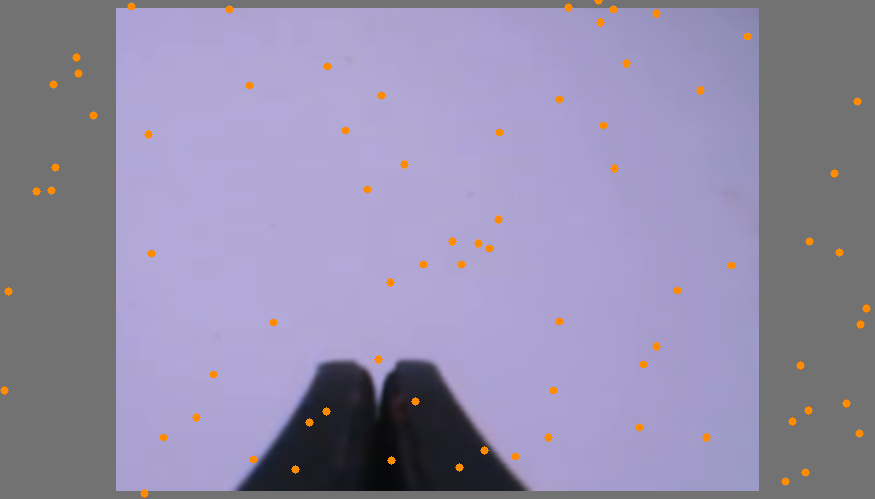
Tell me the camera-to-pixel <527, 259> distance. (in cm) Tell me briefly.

Around 45.3 cm.

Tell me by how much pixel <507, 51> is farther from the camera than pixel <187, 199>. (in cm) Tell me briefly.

It's 16.0 cm deeper.

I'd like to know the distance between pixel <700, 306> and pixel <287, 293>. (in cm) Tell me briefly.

About 16.8 cm apart.

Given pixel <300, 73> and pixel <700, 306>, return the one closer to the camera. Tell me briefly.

pixel <700, 306>

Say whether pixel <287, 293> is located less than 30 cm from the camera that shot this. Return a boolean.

False

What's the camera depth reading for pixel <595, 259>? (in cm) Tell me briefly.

It's about 46.0 cm away.

